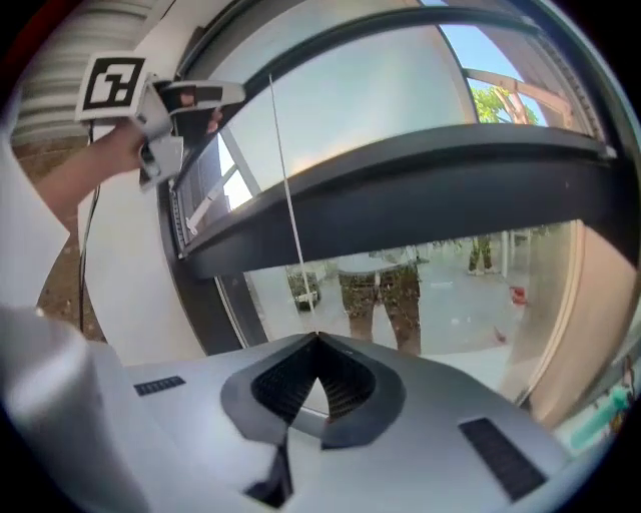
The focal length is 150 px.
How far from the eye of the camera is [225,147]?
451 millimetres

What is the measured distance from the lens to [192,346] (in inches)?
13.67

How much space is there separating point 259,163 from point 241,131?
153 mm

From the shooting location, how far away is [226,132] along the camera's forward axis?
0.434 m

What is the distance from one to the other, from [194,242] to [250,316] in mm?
316

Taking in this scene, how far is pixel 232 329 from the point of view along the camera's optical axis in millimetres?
445

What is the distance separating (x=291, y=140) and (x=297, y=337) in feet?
1.852

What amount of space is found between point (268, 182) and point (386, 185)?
54.3 cm

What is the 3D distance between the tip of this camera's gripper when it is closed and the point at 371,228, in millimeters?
107

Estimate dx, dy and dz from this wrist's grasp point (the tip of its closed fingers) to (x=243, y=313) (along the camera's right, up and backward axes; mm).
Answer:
(-251, -133, -364)

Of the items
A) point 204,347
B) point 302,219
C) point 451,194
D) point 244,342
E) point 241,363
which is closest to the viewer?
point 241,363

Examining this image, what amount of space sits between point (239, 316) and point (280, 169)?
537mm

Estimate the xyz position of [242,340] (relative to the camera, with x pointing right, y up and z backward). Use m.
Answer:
(-0.268, -0.285, -0.461)

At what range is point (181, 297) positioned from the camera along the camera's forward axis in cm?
34.3

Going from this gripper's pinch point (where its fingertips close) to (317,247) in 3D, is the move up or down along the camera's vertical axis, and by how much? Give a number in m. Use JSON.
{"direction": "up", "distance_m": 0.065}

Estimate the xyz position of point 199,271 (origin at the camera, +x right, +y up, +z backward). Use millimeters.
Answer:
(-299, -31, -322)

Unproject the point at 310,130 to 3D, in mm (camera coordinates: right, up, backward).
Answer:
(-27, 406, -396)

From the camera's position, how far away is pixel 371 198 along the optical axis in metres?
0.134

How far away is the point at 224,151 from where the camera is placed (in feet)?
1.517

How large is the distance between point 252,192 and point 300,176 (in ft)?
1.633

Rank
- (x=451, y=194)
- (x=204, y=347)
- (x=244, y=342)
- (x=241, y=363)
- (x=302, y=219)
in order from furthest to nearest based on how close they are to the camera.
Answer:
(x=244, y=342)
(x=204, y=347)
(x=302, y=219)
(x=451, y=194)
(x=241, y=363)

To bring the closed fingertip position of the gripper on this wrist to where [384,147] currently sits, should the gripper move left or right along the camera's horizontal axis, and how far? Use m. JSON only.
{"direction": "right", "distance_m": 0.065}

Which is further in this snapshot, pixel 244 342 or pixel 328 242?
pixel 244 342

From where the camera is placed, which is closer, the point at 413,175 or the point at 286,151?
the point at 413,175

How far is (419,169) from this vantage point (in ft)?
0.350

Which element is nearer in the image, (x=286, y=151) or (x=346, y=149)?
(x=346, y=149)

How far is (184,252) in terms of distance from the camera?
311 millimetres
